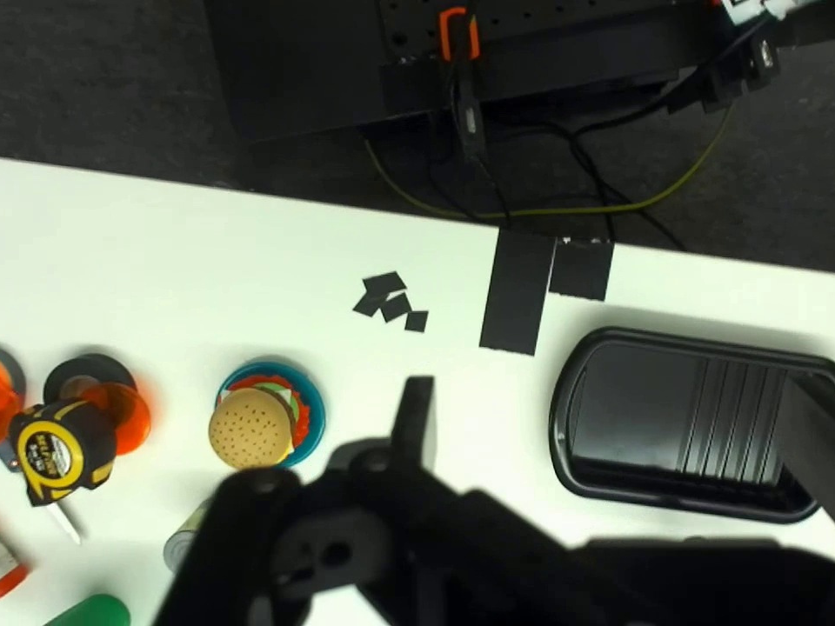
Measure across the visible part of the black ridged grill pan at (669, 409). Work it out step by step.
Physical size ~ 15.1 cm
Edges: (686, 510), (710, 340)
Apparent size = sqrt((710 - 686)**2 + (510 - 340)**2) = 172 px
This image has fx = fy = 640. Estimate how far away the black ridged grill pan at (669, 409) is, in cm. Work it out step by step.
Distance from the camera = focal length * physical size / apparent size = 640 * 15.1 / 172 = 56.2 cm
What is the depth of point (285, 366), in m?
0.562
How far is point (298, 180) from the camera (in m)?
1.359
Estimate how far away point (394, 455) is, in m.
0.119
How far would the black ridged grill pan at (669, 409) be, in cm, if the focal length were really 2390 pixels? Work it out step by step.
Distance from the camera = focal length * physical size / apparent size = 2390 * 15.1 / 172 = 209.8 cm
